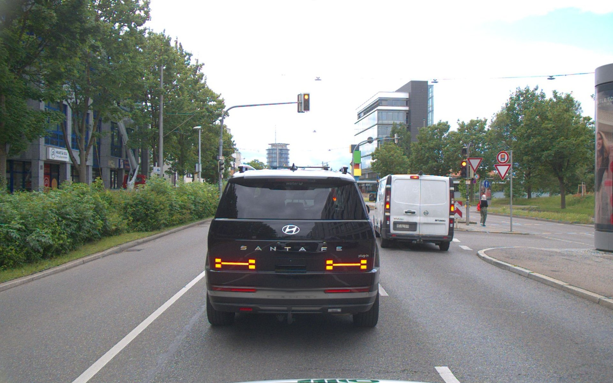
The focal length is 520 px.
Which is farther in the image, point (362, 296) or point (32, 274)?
point (32, 274)

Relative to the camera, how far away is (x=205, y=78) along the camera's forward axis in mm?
50589

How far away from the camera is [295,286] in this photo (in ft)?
15.8

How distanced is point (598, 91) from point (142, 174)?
47.0 meters

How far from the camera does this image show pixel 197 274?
9.44 meters

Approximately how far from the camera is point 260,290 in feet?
16.1

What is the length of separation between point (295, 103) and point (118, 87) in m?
9.75

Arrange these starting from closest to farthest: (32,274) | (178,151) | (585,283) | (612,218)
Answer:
1. (585,283)
2. (32,274)
3. (612,218)
4. (178,151)

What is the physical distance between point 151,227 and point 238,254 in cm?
1365

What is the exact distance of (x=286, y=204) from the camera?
22.4ft

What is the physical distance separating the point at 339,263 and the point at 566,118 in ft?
149

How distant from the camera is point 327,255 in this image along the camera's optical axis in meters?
4.91

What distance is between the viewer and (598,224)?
1423 centimetres

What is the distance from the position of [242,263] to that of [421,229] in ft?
29.9

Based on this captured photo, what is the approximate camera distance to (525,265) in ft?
33.4

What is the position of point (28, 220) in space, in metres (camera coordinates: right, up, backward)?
(-5.83, -0.63, -10.64)

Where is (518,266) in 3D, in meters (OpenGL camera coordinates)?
(4.04, -1.46, -10.04)

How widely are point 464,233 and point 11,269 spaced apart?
54.1 feet

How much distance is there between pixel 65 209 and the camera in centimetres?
1188

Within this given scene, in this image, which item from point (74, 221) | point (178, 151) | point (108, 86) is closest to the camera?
point (74, 221)

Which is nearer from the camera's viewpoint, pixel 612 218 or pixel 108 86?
pixel 612 218

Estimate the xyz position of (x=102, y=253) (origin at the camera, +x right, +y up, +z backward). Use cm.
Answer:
(-512, -152, -1264)

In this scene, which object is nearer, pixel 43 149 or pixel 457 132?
pixel 43 149
